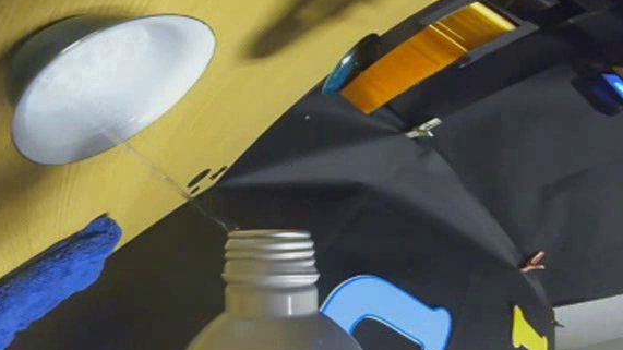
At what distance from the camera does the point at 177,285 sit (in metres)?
0.497

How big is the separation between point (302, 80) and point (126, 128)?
17.62 inches

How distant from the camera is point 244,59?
351mm

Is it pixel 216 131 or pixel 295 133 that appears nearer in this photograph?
pixel 216 131

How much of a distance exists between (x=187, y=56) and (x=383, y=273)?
573 mm

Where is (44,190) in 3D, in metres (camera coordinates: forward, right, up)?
(0.219, -0.212, 0.000)

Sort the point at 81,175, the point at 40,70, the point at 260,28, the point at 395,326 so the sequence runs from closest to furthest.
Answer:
1. the point at 40,70
2. the point at 81,175
3. the point at 260,28
4. the point at 395,326

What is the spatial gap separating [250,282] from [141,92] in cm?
12.5

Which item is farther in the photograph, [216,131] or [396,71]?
[216,131]

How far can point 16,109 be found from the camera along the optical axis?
0.083m

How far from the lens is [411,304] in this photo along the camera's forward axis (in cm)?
59.7

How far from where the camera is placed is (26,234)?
9.15 inches

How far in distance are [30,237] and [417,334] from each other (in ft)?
2.108

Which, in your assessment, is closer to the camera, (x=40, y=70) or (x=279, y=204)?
(x=40, y=70)

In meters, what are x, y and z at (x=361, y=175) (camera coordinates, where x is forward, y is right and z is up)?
(0.673, 0.098, 0.002)

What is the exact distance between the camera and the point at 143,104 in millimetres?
160

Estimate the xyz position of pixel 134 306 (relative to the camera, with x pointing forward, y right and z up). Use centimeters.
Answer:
(43.6, -26.8, -21.5)

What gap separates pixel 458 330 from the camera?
597 mm

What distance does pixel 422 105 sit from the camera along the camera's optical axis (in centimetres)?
71.2

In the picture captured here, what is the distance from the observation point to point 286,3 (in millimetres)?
310

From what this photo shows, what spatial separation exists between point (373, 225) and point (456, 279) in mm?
226

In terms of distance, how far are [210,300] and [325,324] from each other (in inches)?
18.85

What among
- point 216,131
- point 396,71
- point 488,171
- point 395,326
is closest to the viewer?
point 396,71
